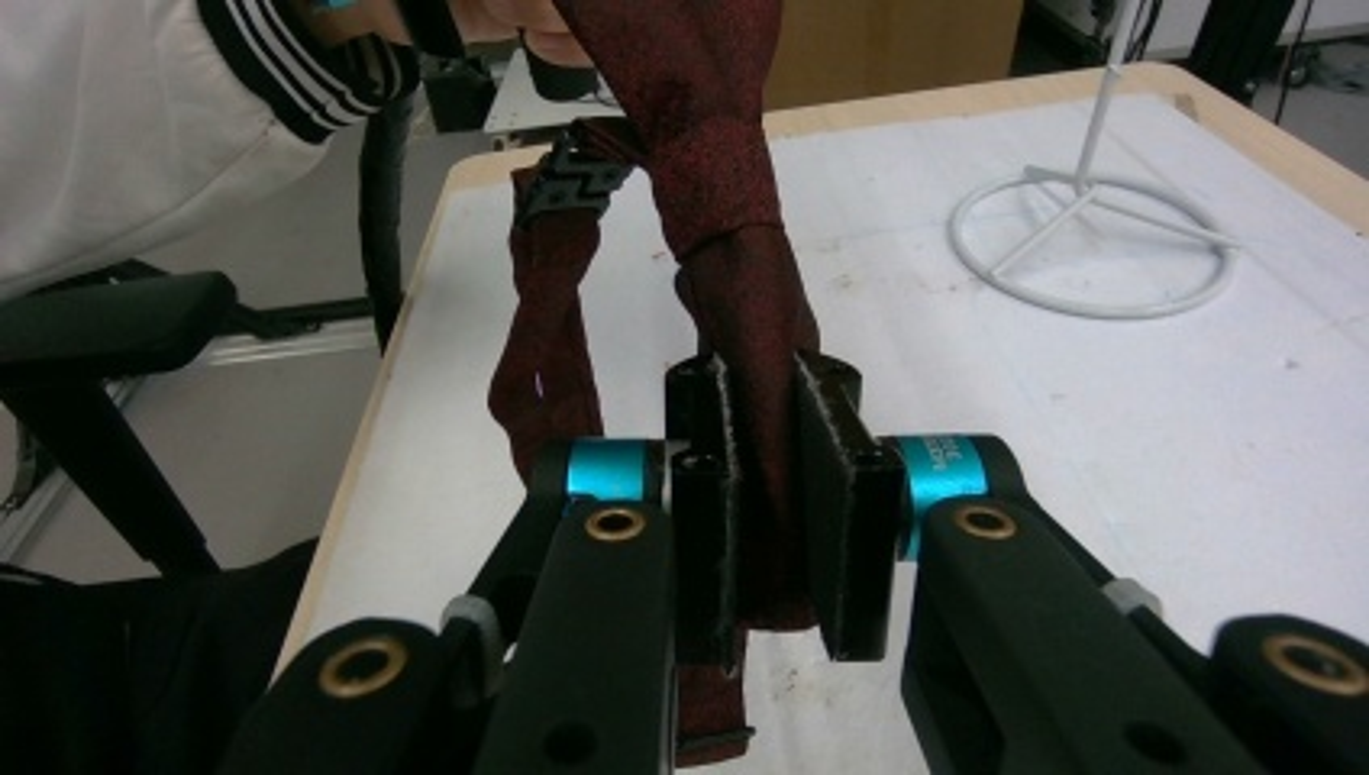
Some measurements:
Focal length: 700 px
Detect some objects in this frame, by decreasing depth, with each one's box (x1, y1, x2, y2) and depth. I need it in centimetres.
- black office chair: [0, 271, 236, 575]; 41.9 cm
- white wire stand: [949, 0, 1240, 320]; 36.5 cm

